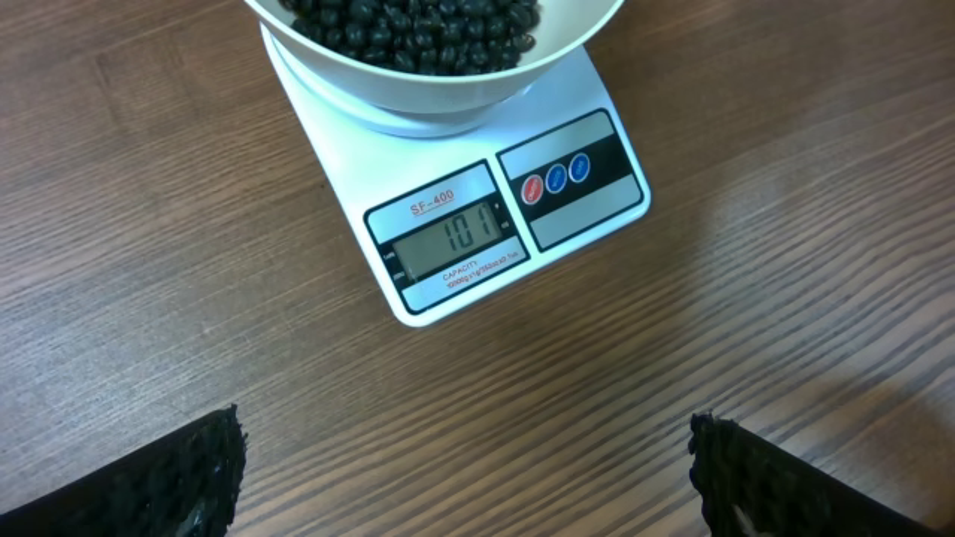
Query: Gripper needs to face the bean-filled bowl at [434, 93]. What's the shift across and up/down? Round it. Spell it out.
Result: Left one centimetre; up five centimetres.
Query: Would moving the gripper 31 centimetres in its pointing direction leave it still before the scale at [508, 224]? Answer yes or no.
Result: No.
Query: Give the along-axis distance from the fingertip plane to the bean-filled bowl at [434, 93]. Round it. Spell it out.
Result: Eleven centimetres.
Query: Where does the scale at [508, 224] sit, left or right, with respect to the gripper?
Result: Right.
